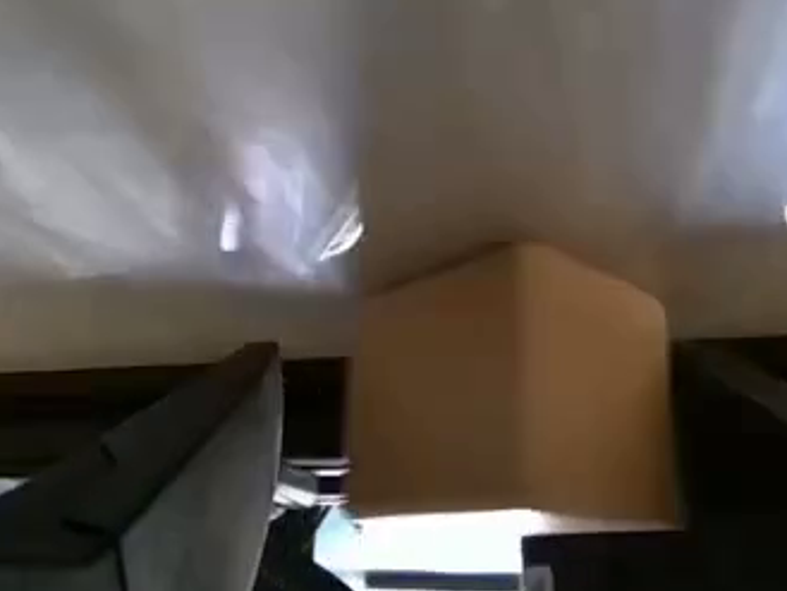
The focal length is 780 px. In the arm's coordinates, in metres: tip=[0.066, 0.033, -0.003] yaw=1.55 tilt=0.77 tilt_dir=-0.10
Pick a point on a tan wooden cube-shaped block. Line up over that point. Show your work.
Tan wooden cube-shaped block: at (505, 384)
Going straight down, the gripper lands at: (468, 327)
Offset right in the picture ≈ 0.003 m
Offset up in the picture ≈ 0.023 m, after correcting for the viewing angle (in raw pixels, the point is below the landing spot)
Picture right, in the arm's axes = (cos(yaw), sin(yaw)) = (cos(1.55), sin(1.55)) = (0.021, 1.000)
Picture up, in the arm's axes = (-sin(yaw), cos(yaw)) = (-1.000, 0.021)
Move = offset right · picture right + offset up · picture up = 0.003 · (0.021, 1.000) + 0.023 · (-1.000, 0.021) = (-0.023, 0.003) m
Goal = tip + move = (0.066, 0.033) + (-0.023, 0.003) = (0.043, 0.036) m
Distance to move = √((-0.023)² + 0.003²) = 0.023 m
Lined up before moving (within 0.02 m)? 0.023 ≥ 0.02, so no
